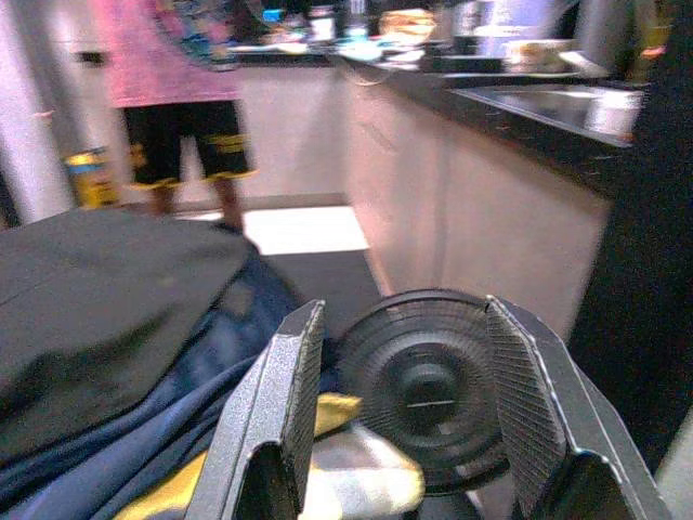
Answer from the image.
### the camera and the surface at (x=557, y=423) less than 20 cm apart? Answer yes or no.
yes

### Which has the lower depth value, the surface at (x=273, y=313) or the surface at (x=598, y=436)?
Looks like the surface at (x=598, y=436).

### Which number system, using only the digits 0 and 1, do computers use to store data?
Binary

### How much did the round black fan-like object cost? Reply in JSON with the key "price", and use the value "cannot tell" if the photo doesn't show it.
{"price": "cannot tell"}

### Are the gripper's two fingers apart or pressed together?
The two fingers are apart, with a gap between them.

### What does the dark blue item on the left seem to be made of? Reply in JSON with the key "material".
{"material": "fabric"}

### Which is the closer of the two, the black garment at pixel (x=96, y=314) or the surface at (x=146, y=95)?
That would be the black garment at pixel (x=96, y=314).

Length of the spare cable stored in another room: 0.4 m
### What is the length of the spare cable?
0.4 m

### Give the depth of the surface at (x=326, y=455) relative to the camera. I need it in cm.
It's about 29.9 cm away.

